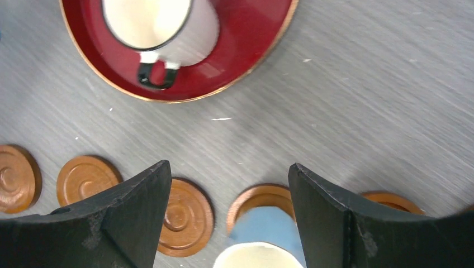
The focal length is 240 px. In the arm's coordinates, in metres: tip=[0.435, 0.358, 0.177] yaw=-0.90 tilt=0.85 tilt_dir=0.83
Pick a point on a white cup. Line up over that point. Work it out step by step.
White cup: pixel (185, 43)
Spot straight below the gripper: (253, 146)
Offset right in the image ~ -0.056 m
Offset up in the image ~ 0.103 m
Image right, in the arm's axes = (cos(yaw), sin(yaw)) = (cos(-0.90), sin(-0.90)) = (0.622, -0.783)
Image up, in the arm's axes = (-sin(yaw), cos(yaw)) = (0.783, 0.622)
Move = offset right * image right + offset up * image up = -0.056 * (0.622, -0.783) + 0.103 * (0.783, 0.622) = (0.046, 0.108) m
Target = tip + move = (0.435, 0.358) + (0.046, 0.108) = (0.481, 0.466) m
Distance to move = sqrt(0.046**2 + 0.108**2) = 0.117 m
Lined up to begin with (within 0.02 m)? 0.117 >= 0.02, so no
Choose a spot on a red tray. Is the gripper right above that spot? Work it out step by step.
Red tray: pixel (254, 19)
Spot straight below the gripper: (253, 146)
Offset right in the image ~ 0.003 m
Offset up in the image ~ 0.151 m
Image right, in the arm's axes = (cos(yaw), sin(yaw)) = (cos(-0.90), sin(-0.90)) = (0.622, -0.783)
Image up, in the arm's axes = (-sin(yaw), cos(yaw)) = (0.783, 0.622)
Move = offset right * image right + offset up * image up = 0.003 * (0.622, -0.783) + 0.151 * (0.783, 0.622) = (0.120, 0.092) m
Target = tip + move = (0.435, 0.358) + (0.120, 0.092) = (0.555, 0.450) m
Distance to move = sqrt(0.120**2 + 0.092**2) = 0.151 m
Lined up (within 0.02 m)? 0.151 >= 0.02, so no
